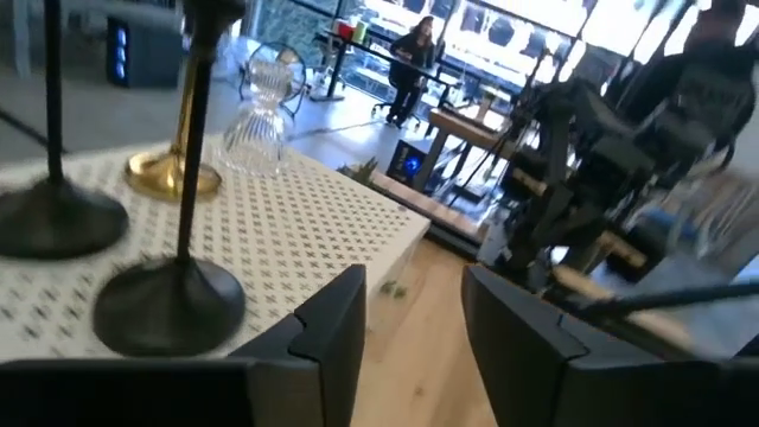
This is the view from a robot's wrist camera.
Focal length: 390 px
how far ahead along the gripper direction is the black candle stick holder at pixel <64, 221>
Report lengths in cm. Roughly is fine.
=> 9 centimeters.
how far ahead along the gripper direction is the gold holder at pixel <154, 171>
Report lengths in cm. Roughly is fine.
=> 18 centimeters.
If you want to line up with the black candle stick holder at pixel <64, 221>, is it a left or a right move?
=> Left.
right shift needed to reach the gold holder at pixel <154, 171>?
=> No.
